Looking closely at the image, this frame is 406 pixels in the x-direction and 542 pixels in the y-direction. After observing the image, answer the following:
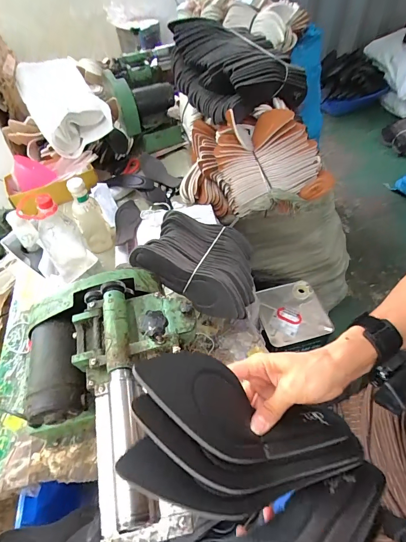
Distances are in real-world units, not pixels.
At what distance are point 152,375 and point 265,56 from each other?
835 mm

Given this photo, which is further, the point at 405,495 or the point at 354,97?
the point at 354,97

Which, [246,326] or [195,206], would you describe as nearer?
[246,326]

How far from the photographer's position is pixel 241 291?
75.9 cm

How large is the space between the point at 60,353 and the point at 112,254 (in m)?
0.430

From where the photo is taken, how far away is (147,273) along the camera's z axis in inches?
24.05

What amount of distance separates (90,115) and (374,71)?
2.155m

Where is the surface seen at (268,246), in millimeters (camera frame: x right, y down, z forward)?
(239, -90, 1175)

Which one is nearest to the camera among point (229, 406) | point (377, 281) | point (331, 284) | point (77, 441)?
point (229, 406)

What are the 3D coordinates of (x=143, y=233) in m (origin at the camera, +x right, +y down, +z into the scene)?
(-0.179, -0.112, 0.975)

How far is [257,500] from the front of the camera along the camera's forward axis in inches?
10.61

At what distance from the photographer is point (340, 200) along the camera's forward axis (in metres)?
1.880

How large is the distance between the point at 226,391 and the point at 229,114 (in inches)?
29.31

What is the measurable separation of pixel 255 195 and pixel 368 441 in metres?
0.697

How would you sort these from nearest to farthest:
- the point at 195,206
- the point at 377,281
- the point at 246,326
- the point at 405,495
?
1. the point at 405,495
2. the point at 246,326
3. the point at 195,206
4. the point at 377,281

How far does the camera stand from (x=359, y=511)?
293 mm

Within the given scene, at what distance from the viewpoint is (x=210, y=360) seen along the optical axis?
0.312m

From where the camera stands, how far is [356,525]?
0.283 meters

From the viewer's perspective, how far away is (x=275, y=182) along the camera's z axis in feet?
3.017

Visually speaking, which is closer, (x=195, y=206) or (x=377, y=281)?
(x=195, y=206)

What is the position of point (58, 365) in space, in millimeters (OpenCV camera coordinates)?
(-238, 156, 536)

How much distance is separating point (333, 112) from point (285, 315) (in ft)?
5.855

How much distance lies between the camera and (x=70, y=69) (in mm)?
1019
